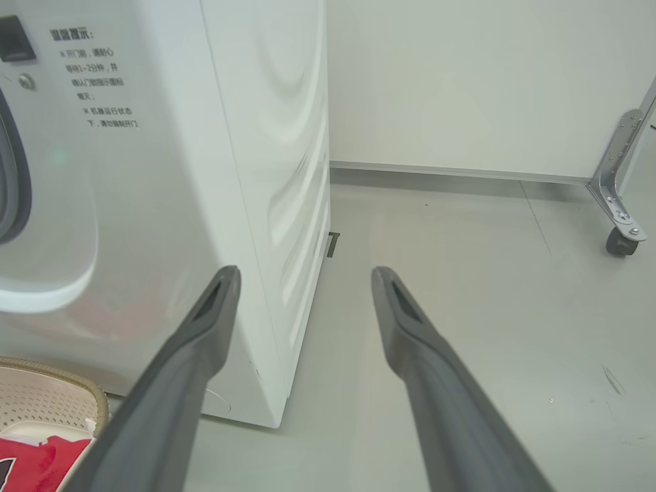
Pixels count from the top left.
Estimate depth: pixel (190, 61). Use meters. ~0.178 m.
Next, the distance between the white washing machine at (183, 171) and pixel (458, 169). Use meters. ~0.802 m.
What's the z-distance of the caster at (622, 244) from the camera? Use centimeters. ~73.0 cm.
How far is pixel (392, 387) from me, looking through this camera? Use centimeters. ~52.5 cm.
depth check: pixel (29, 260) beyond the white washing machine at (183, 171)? Yes.
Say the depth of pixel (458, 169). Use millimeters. ~872 mm.
